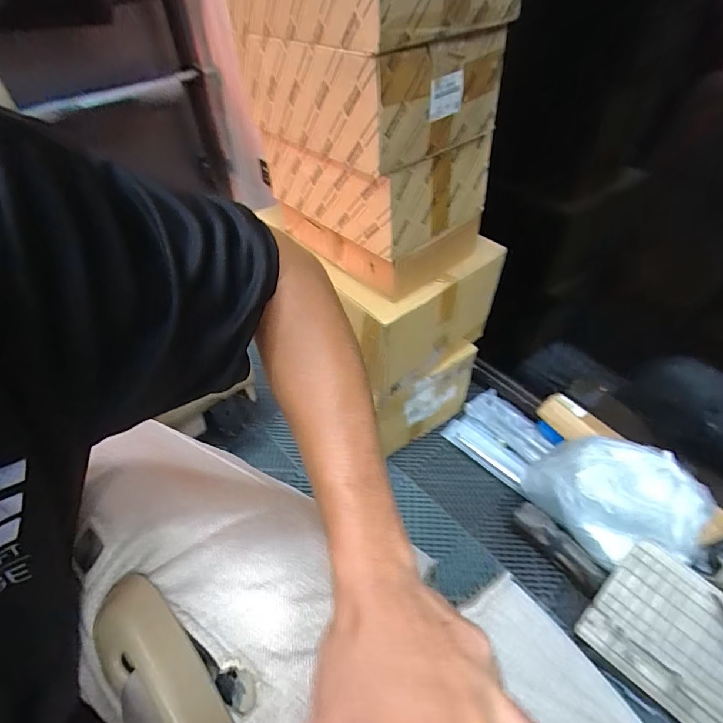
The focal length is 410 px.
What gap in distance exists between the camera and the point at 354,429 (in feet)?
0.91

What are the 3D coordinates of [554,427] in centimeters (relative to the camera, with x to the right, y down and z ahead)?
(48.7, 16.7, 104.2)

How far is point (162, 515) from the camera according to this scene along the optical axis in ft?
1.10

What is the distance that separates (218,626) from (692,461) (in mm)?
1092

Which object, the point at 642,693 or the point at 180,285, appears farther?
the point at 642,693

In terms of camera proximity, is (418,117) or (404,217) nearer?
(418,117)

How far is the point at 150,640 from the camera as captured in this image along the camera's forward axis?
27.9 cm

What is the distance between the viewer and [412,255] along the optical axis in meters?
0.73

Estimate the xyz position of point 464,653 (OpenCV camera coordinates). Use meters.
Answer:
(0.059, 0.166, 0.234)

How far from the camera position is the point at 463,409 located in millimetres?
1181

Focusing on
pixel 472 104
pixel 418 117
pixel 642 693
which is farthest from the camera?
pixel 642 693

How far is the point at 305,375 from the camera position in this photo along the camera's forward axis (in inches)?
11.00

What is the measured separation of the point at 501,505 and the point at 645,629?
0.34 metres

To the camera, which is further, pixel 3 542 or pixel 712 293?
pixel 712 293

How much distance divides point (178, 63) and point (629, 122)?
142.4 centimetres

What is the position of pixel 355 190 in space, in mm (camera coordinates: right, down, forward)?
(-10, -277, 667)

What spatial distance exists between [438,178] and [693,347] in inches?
41.44

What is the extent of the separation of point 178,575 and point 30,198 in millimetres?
271

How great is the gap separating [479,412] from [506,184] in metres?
0.60

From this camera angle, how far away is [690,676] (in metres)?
0.73

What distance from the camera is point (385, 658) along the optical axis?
222 mm

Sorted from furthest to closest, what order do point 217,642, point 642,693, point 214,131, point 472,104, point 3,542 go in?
point 214,131 > point 642,693 > point 472,104 > point 217,642 > point 3,542

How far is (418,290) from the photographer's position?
82.0 cm
